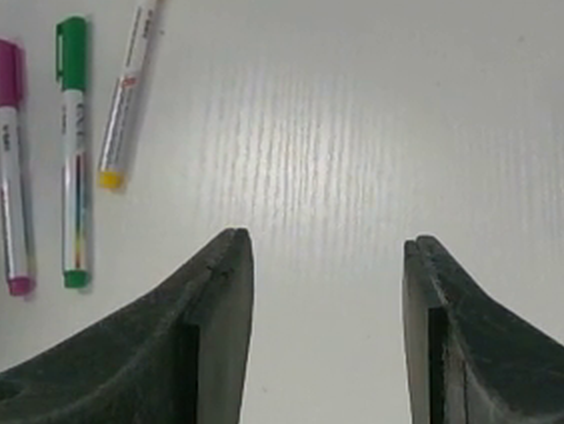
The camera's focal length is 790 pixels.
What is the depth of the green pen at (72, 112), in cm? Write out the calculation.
Actual size ≈ 14.0 cm
Endpoints: (71, 16), (76, 286)
Apparent size = √((76 - 71)² + (286 - 16)²) = 270 px
Distance = focal length · actual size / apparent size = 790 · 14.0 / 270 = 41.0 cm
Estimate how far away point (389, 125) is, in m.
0.33
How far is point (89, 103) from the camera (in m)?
0.40
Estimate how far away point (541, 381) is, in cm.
8.1
